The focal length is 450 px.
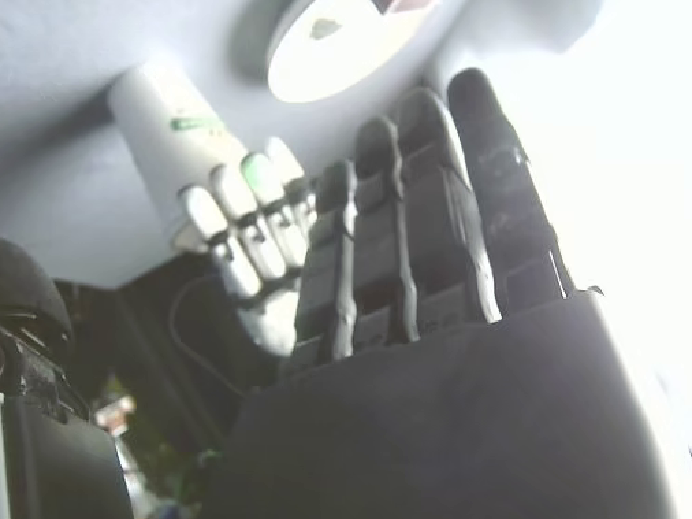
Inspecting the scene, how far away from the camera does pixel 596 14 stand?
0.49m

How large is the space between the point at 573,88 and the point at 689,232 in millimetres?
234

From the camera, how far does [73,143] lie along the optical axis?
1.174ft

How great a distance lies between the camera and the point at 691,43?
44.0cm

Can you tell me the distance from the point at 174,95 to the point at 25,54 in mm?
90

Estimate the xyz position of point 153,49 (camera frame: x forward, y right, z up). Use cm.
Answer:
(32.0, -13.2, 14.4)

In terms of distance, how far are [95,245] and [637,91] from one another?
668 millimetres

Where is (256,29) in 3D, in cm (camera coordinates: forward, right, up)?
(36.8, -7.1, 18.3)

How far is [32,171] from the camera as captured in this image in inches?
14.18

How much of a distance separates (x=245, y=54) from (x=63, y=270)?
1.221 ft

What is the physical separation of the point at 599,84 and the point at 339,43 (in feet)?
1.06

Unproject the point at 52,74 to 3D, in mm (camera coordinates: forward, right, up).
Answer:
(284, -179, 112)

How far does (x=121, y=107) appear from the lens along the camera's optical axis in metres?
0.33

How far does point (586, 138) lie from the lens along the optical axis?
0.59 metres

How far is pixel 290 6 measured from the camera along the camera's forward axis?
34.6 cm

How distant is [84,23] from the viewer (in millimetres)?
265

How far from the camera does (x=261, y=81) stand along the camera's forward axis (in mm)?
448

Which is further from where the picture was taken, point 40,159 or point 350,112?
point 350,112

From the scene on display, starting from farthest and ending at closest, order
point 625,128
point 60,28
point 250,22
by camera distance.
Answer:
point 625,128, point 250,22, point 60,28

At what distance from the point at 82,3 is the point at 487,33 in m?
0.50

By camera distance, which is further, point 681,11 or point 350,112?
point 350,112

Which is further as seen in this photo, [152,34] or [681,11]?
[681,11]

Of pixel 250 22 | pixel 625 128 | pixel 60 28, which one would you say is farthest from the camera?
pixel 625 128
